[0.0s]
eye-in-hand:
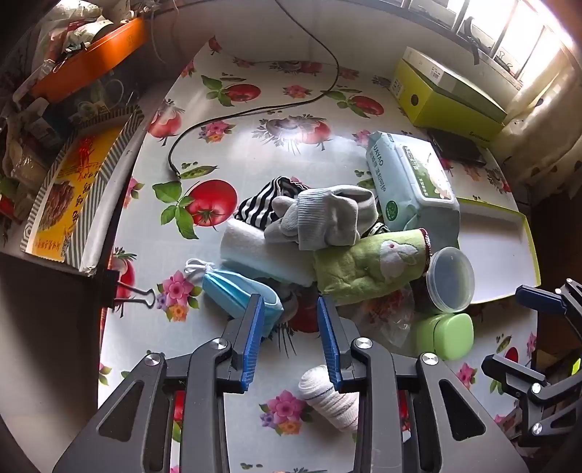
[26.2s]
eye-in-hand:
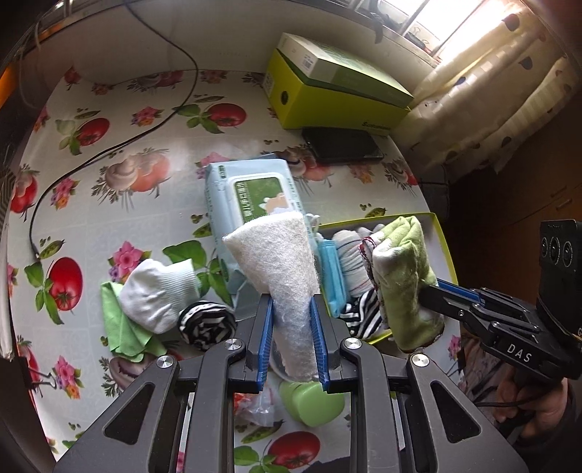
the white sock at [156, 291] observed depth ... 0.181 metres.
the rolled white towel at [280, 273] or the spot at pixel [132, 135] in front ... The rolled white towel at [280, 273].
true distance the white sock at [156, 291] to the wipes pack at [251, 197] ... 0.130 metres.
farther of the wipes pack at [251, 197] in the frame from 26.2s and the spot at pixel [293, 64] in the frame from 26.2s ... The spot at pixel [293, 64] in the frame from 26.2s.
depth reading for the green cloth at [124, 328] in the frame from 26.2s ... 0.176 metres.
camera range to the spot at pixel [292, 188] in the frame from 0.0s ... 0.217 metres.
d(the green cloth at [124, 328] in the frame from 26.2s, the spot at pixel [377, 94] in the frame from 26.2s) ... 0.502 metres.
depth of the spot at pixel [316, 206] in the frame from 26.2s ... 0.314 metres.
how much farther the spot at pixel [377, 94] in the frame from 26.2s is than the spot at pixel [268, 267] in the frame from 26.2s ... 0.195 metres.
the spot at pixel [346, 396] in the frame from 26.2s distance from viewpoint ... 0.237 metres.
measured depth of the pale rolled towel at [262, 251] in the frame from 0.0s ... 0.213 metres.
